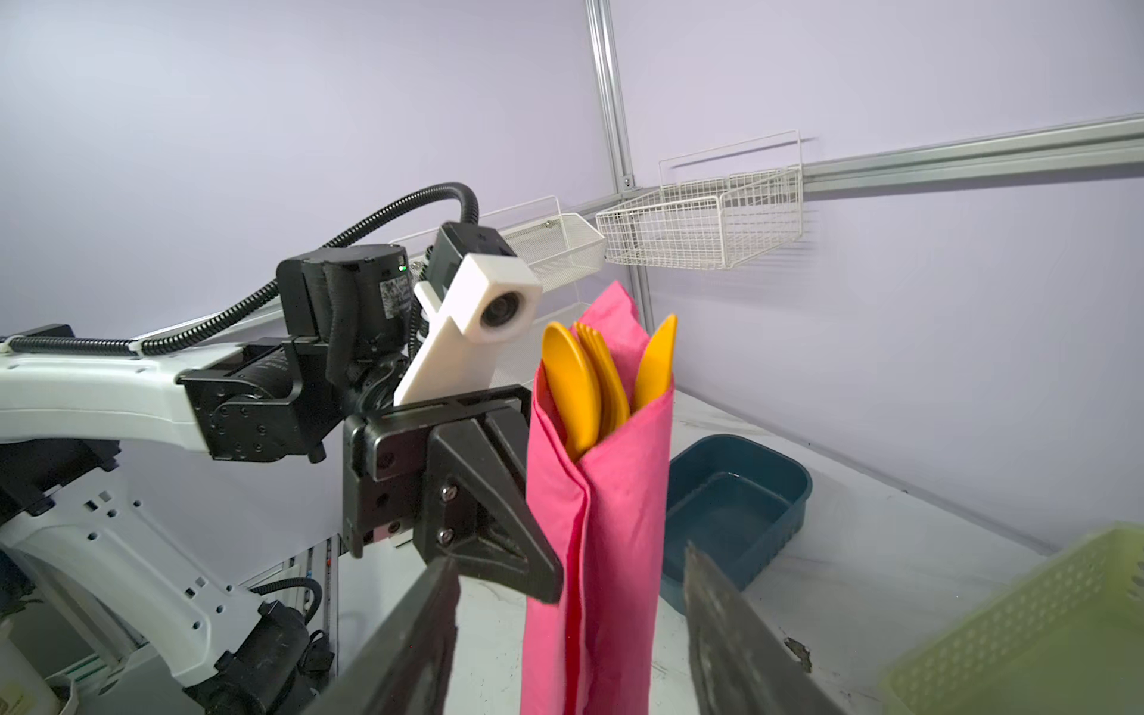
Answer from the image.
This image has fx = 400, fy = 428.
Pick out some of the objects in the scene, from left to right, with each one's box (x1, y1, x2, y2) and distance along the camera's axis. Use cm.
yellow plastic cutlery: [542, 322, 601, 462]; 13.9 cm
yellow plastic cutlery: [574, 322, 630, 441]; 13.5 cm
yellow plastic cutlery: [632, 314, 677, 412]; 13.1 cm
dark teal plastic bin: [661, 434, 812, 613]; 57.5 cm

